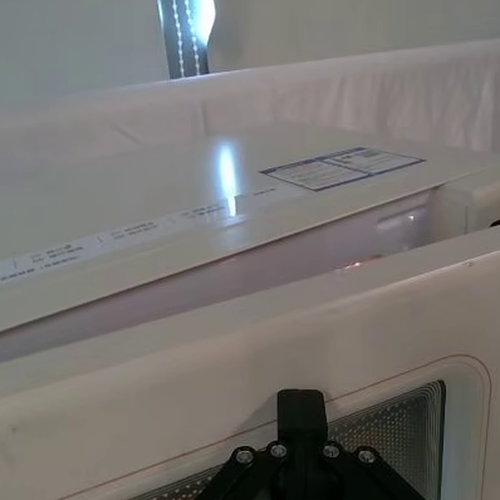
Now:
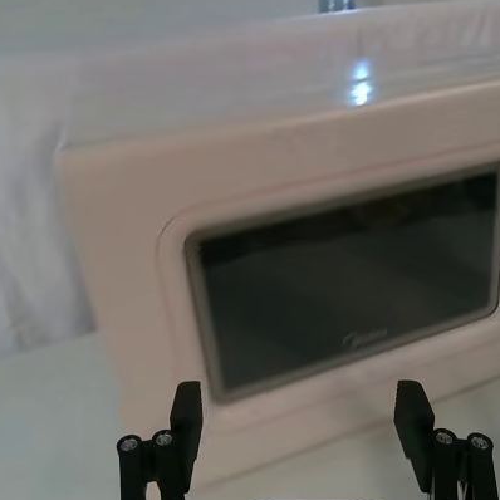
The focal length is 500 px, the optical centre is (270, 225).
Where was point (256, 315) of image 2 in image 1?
out of view
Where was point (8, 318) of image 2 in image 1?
out of view
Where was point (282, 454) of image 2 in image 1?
out of view
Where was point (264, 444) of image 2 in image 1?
out of view
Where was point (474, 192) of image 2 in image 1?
hidden
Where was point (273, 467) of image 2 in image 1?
out of view
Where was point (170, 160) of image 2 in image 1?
out of view
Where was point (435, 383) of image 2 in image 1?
out of view
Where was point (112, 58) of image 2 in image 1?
out of view
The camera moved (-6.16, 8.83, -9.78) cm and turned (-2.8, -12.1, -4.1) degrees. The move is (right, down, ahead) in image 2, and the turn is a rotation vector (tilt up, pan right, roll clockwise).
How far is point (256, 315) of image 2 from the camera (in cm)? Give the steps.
Same point in image 1: out of view, so can't triangulate
Depth by eye ≈ 30.8 cm
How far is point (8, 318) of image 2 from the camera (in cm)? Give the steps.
Same point in image 1: out of view, so can't triangulate
Depth by eye ≈ 59.2 cm
